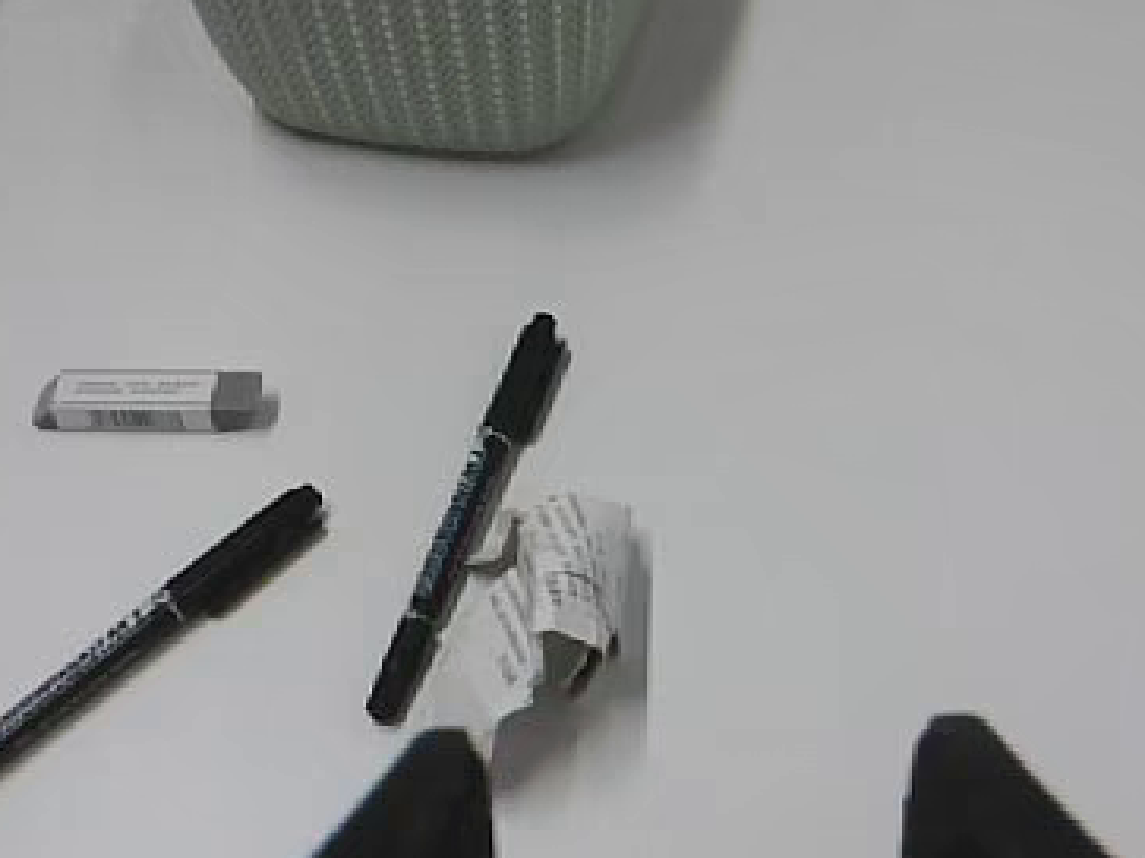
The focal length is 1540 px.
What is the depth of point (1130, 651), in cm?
39.9
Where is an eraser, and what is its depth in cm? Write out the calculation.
Pixel: (80, 402)
Opposite edges: (39, 400), (263, 400)
Apparent size = 263 - 39 = 224 px
Physical size ≈ 6.2 cm
Distance from the camera = focal length * physical size / apparent size = 1540 * 6.2 / 224 = 42.6 cm
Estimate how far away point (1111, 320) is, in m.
0.471
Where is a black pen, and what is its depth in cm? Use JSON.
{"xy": [244, 559], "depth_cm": 40.4}
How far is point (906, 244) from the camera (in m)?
0.491
